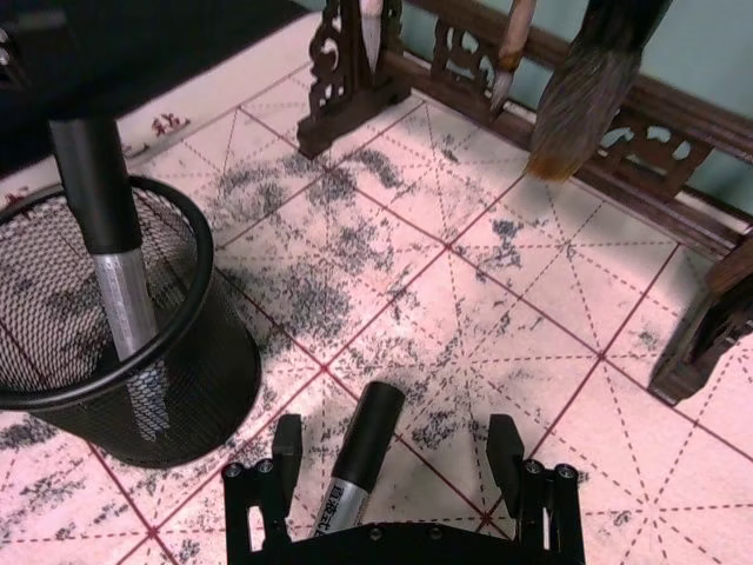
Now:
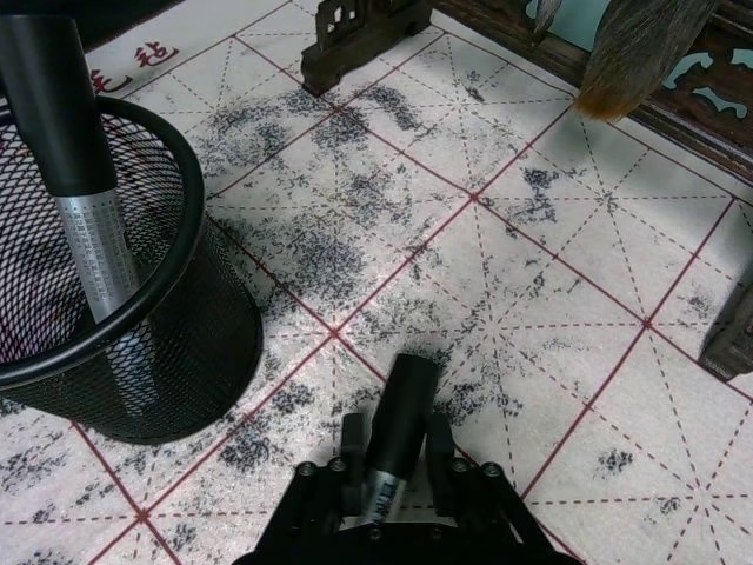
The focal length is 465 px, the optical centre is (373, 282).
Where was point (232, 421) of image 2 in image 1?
[233, 447]
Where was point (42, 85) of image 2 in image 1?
[91, 171]
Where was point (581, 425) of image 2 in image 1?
[543, 447]
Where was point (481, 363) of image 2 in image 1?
[454, 393]
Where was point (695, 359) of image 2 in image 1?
[645, 387]
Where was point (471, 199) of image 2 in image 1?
[445, 248]
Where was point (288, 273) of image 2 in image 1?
[284, 315]
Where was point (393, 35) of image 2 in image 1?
[378, 105]
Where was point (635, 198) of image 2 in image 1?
[592, 245]
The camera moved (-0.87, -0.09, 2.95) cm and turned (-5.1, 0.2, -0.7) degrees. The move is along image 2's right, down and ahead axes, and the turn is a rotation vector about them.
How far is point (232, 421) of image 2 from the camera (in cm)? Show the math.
Same point in image 1: (233, 447)
Lens distortion: small
With the camera's turn undone = (233, 447) rotated by (5.1, -0.2, 0.7) degrees = (233, 400)
Disparity in y = 400 - 421 = -21 px
Pixels from centre = 400 - 282 = 118 px
Depth = (focal length * move down - pixels from centre * move ahead) / disparity = (465 * (-0.09) - 118 * 2.95) / (-21) = (-41.85 - 348.1) / (-21) = -389.95 / (-21) = 18.6 cm
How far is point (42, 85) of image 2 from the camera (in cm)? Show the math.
Same point in image 1: (91, 171)
Lens distortion: small
With the camera's turn undone = (91, 171) rotated by (5.1, -0.2, 0.7) degrees = (83, 122)
Disparity in x = 83 - 42 = 41 px
Pixels from centre = 83 - 373 = -290 px
Depth = (focal length * move right - pixels from centre * move ahead) / disparity = (465 * (-0.87) - (-290) * 2.95) / 41 = (-404.55 - (-855.5)) / 41 = 450.95 / 41 = 11.0 cm
